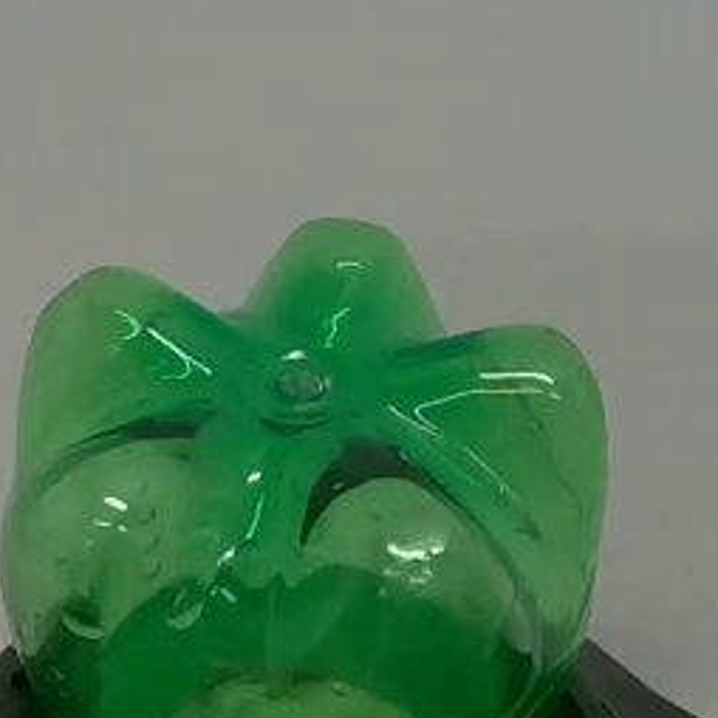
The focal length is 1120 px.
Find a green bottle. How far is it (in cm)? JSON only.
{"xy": [303, 518], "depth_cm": 10.4}
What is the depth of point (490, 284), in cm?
28.6
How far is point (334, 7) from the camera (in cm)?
27.3
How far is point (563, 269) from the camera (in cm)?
27.7
